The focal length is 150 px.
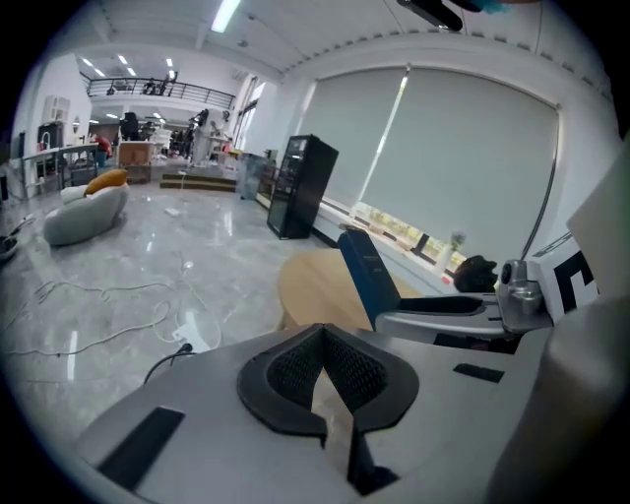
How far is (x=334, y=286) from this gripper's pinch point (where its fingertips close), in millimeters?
273

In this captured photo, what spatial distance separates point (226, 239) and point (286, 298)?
1.160 metres

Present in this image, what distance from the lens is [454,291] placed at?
916mm

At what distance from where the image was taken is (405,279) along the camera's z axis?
47.87 inches

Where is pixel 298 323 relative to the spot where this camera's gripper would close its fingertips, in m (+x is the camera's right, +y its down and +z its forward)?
(-0.044, 0.076, 0.136)

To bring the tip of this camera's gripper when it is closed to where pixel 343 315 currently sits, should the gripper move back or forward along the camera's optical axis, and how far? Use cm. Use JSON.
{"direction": "forward", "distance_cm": 18.8}

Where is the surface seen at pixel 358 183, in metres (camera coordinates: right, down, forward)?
(0.469, -0.790, 1.645)

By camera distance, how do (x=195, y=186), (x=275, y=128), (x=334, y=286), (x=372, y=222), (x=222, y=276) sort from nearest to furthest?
(x=334, y=286) < (x=222, y=276) < (x=372, y=222) < (x=195, y=186) < (x=275, y=128)

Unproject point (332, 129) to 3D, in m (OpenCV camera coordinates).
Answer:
(0.188, -1.738, 1.790)

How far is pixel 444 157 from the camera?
987mm

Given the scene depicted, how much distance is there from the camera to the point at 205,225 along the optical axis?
4.020ft

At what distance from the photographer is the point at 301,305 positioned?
28.6cm

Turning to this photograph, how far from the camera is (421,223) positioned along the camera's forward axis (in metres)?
1.241

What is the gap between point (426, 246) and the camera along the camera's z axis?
51.32 inches

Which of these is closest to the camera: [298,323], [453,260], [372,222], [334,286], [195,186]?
[298,323]

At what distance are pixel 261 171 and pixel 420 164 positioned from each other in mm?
2319

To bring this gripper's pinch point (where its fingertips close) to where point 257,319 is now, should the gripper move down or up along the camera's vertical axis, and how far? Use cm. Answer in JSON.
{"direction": "down", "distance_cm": 29.1}

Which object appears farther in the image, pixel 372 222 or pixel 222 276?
pixel 372 222

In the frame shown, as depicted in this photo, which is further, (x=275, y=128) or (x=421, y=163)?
(x=275, y=128)

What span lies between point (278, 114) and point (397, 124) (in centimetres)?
245.2

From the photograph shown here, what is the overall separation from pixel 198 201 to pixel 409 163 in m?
2.601

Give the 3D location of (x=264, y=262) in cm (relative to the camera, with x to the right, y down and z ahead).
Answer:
(-41.9, 9.3, 109.7)

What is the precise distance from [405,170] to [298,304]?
5.292ft

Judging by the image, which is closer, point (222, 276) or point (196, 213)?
point (222, 276)

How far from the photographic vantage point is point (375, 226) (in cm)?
155.3

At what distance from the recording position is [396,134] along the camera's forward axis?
124.2 centimetres

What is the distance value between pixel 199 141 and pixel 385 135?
3583mm
